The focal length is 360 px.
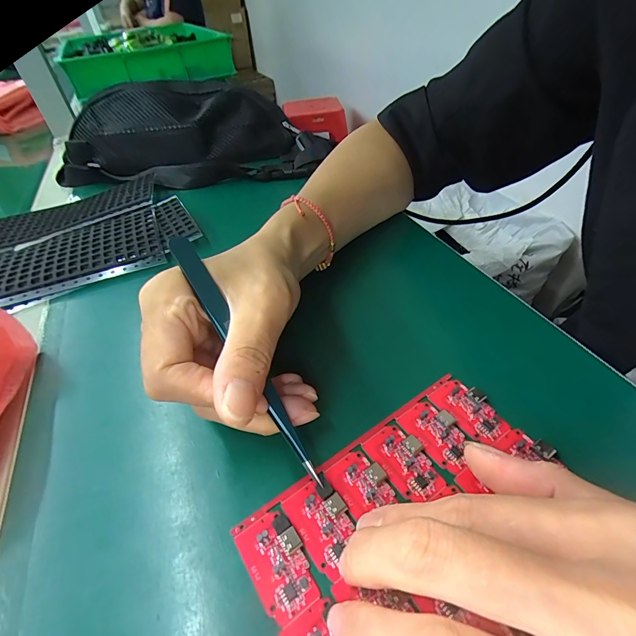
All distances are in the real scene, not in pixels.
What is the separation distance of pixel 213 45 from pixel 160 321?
0.900m

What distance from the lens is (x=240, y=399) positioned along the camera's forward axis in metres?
0.131

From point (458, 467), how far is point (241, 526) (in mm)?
97

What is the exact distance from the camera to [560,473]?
5.20 inches

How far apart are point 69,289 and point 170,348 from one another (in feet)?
0.615

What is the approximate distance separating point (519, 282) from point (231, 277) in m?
0.707

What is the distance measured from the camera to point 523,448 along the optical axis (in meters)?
0.165

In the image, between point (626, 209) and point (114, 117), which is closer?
point (626, 209)

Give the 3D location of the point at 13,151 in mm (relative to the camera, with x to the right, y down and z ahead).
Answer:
(-584, -319, 693)

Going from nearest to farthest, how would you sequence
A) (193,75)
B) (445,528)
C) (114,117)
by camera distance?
(445,528) → (114,117) → (193,75)

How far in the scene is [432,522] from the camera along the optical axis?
98 millimetres

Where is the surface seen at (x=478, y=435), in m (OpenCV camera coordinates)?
(0.076, 0.056, 0.172)

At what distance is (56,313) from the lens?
263 mm

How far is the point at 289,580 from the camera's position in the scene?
0.136m

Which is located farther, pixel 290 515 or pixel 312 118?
pixel 312 118

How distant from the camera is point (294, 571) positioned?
0.452 ft

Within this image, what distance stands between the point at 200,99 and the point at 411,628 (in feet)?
1.681

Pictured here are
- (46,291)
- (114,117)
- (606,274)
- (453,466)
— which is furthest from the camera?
(114,117)

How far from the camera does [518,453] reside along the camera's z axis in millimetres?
164

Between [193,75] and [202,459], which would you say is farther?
[193,75]

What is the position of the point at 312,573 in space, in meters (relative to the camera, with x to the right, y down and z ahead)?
(-0.002, 0.097, 0.137)

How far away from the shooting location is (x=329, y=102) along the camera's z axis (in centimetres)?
170.7

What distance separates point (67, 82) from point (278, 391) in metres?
0.846
